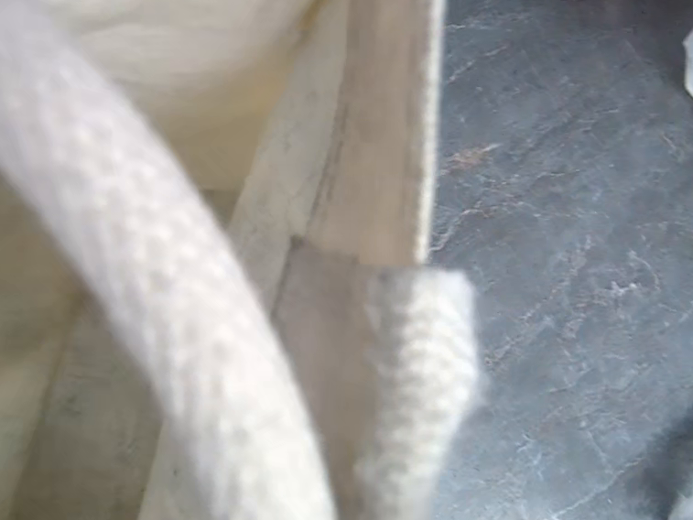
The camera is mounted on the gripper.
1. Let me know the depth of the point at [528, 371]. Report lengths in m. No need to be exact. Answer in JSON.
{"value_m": 0.39}
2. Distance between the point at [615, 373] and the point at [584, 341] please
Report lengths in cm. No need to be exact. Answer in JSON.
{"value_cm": 3}
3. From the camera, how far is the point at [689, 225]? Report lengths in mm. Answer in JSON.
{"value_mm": 439}
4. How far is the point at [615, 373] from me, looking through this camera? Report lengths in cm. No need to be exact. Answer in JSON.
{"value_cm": 41}
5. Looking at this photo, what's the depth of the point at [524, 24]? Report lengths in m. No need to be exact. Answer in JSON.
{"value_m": 0.43}
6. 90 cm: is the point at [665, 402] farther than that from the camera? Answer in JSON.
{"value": false}
